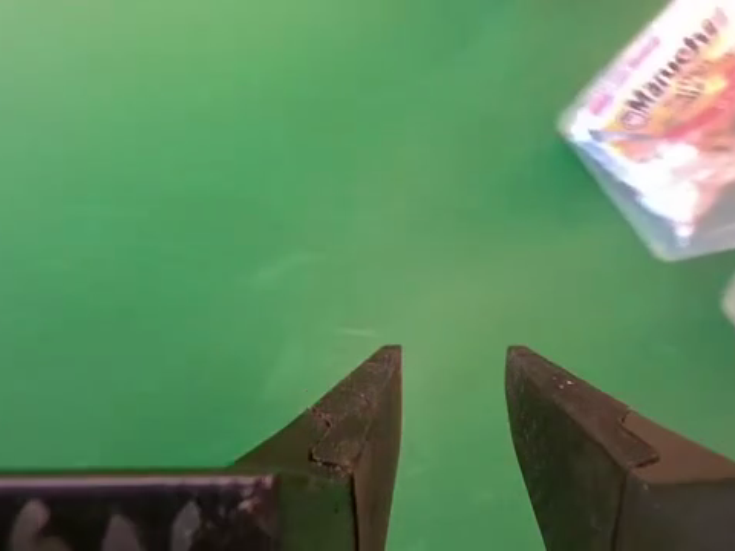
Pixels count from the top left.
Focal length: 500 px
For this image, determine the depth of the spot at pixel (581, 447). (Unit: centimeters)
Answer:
Approx. 6.6 cm
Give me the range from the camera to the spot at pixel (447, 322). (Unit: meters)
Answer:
Approx. 0.303 m
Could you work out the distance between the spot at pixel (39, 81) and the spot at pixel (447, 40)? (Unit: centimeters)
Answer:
Approx. 25.4 cm
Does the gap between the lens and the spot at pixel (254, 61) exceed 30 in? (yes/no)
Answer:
No
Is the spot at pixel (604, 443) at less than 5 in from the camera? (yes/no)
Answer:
Yes
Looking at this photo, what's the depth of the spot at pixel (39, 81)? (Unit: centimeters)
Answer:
Approx. 27.3 cm
